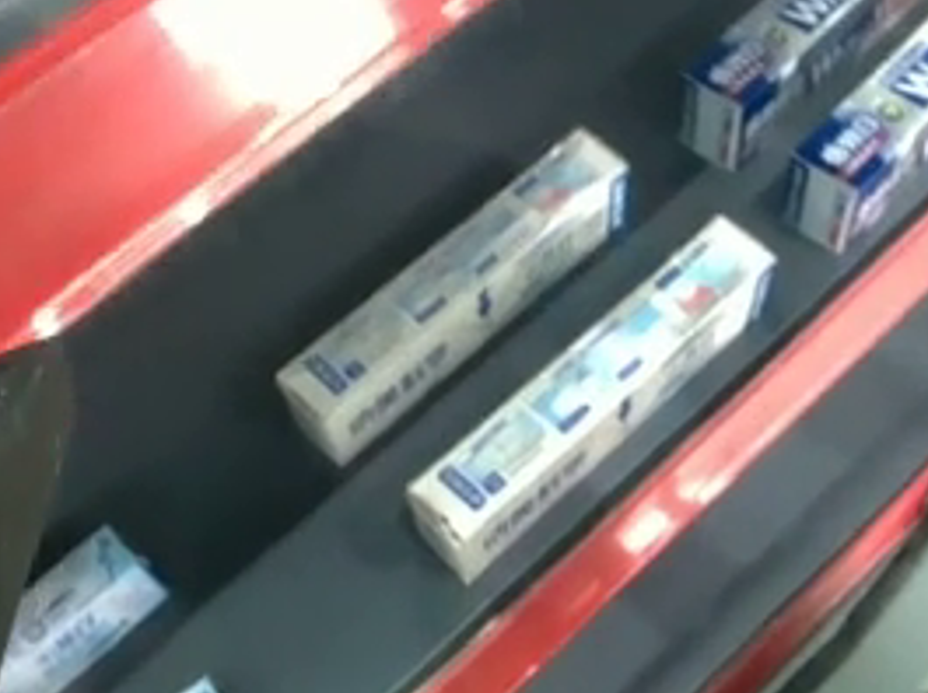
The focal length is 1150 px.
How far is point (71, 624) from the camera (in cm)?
55.5
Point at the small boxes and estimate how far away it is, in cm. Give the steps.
Position in the image: (600, 390)
Edge pixels: (431, 541), (762, 244)
Span in pixels = sqrt((762 - 431)^2 + (541 - 244)^2) = 445 px
True span: about 23.4 cm
Distance = focal length * true span / span in pixels = 1150 * 23.4 / 445 = 60.5 cm
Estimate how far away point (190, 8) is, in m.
0.196
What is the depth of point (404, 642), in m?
0.568
